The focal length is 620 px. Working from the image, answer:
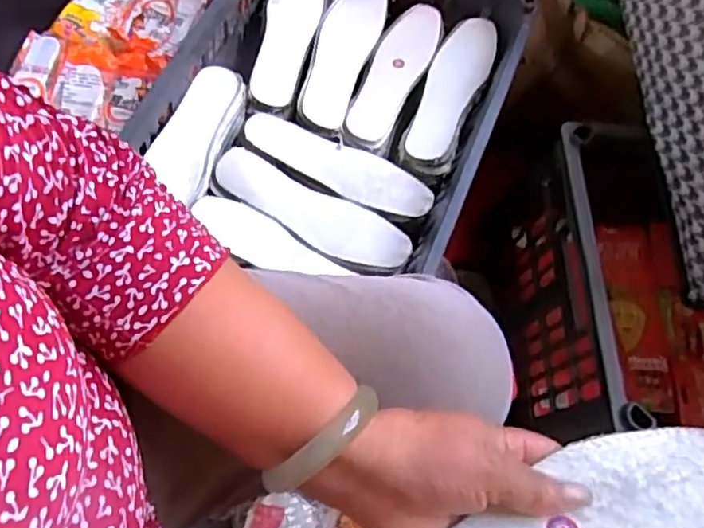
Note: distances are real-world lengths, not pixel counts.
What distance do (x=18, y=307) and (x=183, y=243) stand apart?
11.2cm

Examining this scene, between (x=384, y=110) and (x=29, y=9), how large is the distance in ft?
2.02

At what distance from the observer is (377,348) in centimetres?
36.3

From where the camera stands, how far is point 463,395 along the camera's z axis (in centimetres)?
36.1

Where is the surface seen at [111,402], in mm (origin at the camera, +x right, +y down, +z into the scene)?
(-126, 73, 309)

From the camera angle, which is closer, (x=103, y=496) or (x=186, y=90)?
(x=103, y=496)

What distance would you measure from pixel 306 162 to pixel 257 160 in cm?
5.7

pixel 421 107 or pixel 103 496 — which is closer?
pixel 103 496

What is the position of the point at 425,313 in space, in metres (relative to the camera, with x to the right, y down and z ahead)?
(0.040, 0.028, 0.376)

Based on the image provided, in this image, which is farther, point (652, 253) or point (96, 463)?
point (652, 253)

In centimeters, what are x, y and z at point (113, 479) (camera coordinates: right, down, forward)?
(-11.5, 10.4, 28.5)

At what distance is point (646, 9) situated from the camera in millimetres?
740

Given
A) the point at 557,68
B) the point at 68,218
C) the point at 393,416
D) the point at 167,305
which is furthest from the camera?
the point at 557,68

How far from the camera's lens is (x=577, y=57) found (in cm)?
82.5

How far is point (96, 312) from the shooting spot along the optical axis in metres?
0.30

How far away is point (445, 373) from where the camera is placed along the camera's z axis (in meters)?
0.36

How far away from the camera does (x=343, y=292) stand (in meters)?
0.39

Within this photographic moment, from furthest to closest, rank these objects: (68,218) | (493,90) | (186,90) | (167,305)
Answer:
1. (493,90)
2. (186,90)
3. (167,305)
4. (68,218)

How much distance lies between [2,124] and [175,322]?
0.13m

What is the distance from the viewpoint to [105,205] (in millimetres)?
295

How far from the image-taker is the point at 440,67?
2.628 ft

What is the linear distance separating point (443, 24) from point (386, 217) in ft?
0.96

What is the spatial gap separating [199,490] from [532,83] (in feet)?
2.36
